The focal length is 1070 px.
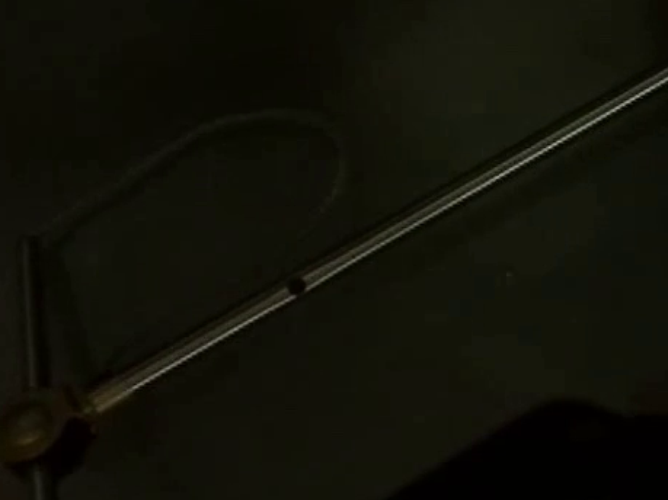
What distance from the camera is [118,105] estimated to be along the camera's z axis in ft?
2.695

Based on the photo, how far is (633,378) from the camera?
0.841 m

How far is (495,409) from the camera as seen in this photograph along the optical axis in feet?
2.694

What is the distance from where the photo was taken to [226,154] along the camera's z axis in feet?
2.737

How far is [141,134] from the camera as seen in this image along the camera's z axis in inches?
32.39

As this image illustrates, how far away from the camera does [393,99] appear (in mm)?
855
